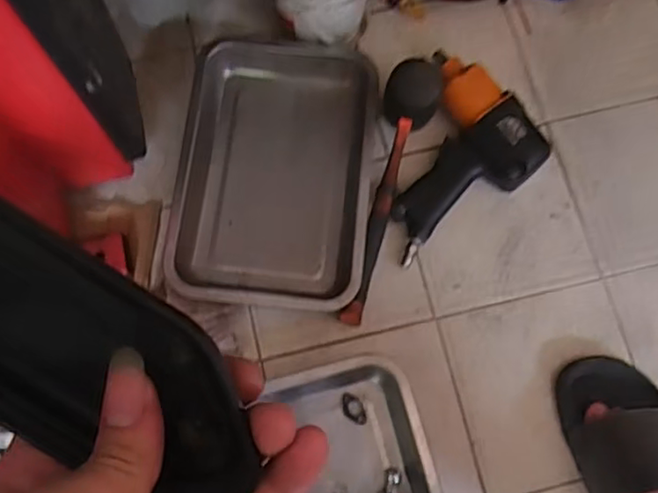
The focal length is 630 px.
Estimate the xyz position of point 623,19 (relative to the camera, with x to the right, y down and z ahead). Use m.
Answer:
(0.382, -0.294, 0.815)

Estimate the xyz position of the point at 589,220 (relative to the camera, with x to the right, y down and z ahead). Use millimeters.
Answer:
(310, -31, 746)

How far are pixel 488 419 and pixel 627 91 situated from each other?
44.5 centimetres

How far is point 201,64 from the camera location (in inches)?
28.93

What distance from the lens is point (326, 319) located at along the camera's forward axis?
2.337 ft

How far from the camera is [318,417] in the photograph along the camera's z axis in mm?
669

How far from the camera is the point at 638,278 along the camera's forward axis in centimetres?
72.8

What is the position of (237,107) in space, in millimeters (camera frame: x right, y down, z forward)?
(-112, -169, 765)

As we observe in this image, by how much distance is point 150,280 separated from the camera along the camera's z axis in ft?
2.341

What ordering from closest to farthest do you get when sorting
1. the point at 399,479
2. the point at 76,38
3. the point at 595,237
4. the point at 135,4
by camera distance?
the point at 76,38, the point at 135,4, the point at 399,479, the point at 595,237

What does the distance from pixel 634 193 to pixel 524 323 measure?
21.3cm

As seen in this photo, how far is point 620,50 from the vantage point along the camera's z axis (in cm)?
80.5

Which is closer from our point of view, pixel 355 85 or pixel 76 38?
pixel 76 38

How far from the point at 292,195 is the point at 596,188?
366 millimetres

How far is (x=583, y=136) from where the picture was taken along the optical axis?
0.774 m

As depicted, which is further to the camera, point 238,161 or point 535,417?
point 238,161

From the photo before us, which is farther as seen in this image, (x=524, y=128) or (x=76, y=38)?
(x=524, y=128)

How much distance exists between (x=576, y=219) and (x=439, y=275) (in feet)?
0.598

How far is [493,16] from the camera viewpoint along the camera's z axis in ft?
2.680

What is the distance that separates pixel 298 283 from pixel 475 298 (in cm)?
20.3

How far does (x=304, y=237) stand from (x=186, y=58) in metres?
0.279

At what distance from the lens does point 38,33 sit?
17.64 inches

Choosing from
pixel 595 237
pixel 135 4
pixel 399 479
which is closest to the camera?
pixel 135 4
